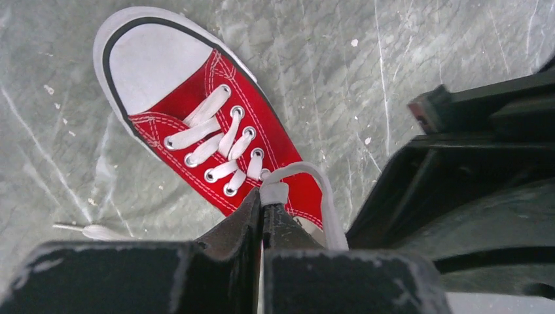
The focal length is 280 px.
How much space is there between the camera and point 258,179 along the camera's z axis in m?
0.199

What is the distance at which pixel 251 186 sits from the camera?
7.79 inches

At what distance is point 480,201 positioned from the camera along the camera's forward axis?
0.284ft

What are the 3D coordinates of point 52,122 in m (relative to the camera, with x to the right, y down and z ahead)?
(-0.152, -0.024, 0.188)

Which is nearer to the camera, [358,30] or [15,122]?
[15,122]

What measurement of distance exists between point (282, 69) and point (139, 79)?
0.382 ft

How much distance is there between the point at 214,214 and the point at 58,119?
0.437 ft

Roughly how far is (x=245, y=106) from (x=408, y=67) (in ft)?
0.617

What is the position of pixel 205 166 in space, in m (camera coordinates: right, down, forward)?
(-0.047, 0.005, 0.184)

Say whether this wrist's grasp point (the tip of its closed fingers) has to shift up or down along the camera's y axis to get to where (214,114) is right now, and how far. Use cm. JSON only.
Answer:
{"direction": "up", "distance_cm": 4.6}

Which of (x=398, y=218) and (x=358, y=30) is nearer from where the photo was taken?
(x=398, y=218)

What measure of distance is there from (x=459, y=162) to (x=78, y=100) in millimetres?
226

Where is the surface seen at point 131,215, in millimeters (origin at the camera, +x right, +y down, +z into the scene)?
(-114, 45, 221)

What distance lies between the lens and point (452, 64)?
0.302 m

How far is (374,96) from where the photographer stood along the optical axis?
0.905 feet

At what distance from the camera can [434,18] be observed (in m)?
0.280

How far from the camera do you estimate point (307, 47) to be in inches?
9.45

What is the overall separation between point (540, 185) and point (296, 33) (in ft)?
0.662

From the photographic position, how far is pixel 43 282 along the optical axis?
31 millimetres

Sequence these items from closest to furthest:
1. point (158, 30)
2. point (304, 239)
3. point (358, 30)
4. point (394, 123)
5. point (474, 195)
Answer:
point (304, 239)
point (474, 195)
point (158, 30)
point (358, 30)
point (394, 123)

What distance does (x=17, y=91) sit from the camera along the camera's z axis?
0.585 ft

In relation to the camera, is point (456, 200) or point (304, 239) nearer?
point (304, 239)

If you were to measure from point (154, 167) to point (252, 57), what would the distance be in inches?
4.56

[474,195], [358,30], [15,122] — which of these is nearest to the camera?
[474,195]

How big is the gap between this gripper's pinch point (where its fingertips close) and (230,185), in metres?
0.049

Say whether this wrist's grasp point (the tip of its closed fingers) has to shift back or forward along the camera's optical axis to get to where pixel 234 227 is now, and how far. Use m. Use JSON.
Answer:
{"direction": "back", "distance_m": 0.059}

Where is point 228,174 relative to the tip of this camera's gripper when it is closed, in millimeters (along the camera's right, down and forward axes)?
(-26, -7, 41)
